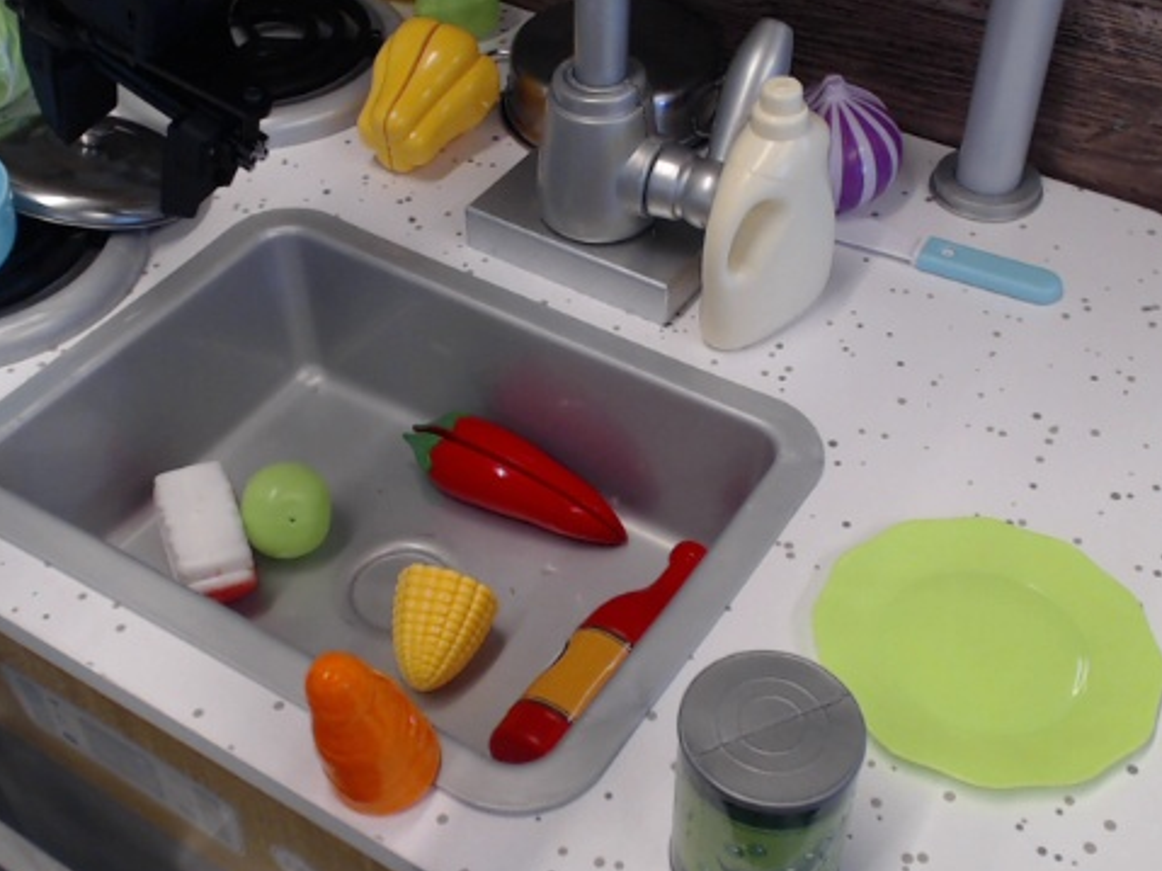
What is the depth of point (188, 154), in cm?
48.3
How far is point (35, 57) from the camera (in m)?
0.489
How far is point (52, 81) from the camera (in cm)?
49.8
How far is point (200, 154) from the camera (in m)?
0.480
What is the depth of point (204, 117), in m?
0.476
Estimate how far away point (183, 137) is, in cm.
47.8
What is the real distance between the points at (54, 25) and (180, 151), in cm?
5.8
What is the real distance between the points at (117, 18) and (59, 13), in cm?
4.2
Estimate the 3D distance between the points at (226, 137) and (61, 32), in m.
0.065
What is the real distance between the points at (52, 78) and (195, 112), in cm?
5.7
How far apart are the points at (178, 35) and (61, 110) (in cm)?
7.2
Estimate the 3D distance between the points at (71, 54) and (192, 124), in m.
0.061
